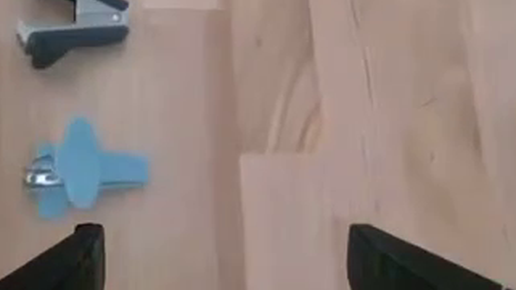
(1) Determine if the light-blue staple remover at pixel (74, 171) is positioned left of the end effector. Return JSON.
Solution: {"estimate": true}
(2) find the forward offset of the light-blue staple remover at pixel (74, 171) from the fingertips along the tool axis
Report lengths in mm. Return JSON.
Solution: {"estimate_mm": 99}
